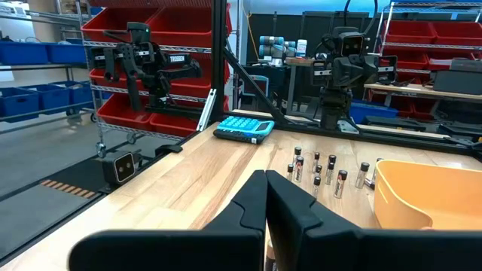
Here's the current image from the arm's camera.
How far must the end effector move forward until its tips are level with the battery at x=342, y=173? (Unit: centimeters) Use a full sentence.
The remaining forward travel before the fingers are even with the battery at x=342, y=173 is 26.5 centimeters.
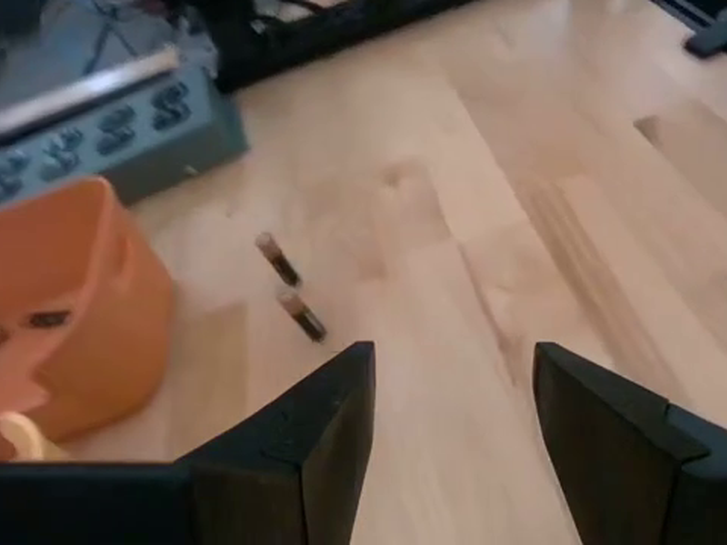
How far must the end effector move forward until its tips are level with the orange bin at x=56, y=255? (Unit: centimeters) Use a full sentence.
The remaining forward travel before the fingers are even with the orange bin at x=56, y=255 is 21.8 centimeters.
